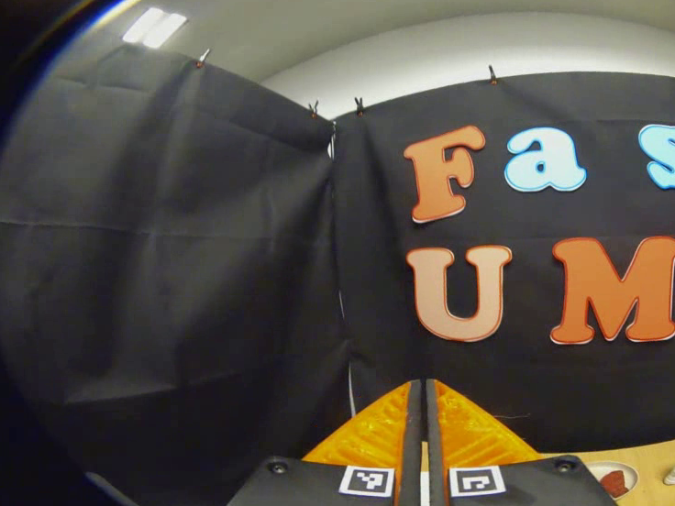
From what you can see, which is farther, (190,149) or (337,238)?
(337,238)

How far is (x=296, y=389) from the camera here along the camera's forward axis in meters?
0.869

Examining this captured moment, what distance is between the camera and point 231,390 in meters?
0.684

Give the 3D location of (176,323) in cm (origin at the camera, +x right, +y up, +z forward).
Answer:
(-39.2, -17.4, 60.0)

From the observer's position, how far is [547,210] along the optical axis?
2.005ft

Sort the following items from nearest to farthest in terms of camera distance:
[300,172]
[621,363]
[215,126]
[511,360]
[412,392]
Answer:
[412,392] < [621,363] < [511,360] < [215,126] < [300,172]

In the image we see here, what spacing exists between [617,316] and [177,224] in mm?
1106

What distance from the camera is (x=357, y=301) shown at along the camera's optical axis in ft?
3.537

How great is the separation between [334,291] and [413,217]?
422 mm

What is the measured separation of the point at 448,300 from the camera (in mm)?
802

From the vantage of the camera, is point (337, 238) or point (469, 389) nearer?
point (469, 389)

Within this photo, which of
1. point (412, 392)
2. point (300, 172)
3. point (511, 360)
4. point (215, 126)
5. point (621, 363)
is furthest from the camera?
point (300, 172)

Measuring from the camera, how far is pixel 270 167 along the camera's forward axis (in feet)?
3.115

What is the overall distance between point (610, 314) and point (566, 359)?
7.09 inches

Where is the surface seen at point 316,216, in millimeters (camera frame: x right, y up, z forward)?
(-80, 151, 1087)

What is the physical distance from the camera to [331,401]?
3.217 ft

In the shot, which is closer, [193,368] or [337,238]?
[193,368]

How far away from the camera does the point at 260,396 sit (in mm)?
754

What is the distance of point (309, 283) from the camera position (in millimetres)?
995

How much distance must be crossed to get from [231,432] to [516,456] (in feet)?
2.780

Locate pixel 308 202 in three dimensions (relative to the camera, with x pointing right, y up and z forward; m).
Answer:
(-0.112, 0.209, 1.064)

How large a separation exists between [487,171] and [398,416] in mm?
844

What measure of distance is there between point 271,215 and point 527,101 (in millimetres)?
931
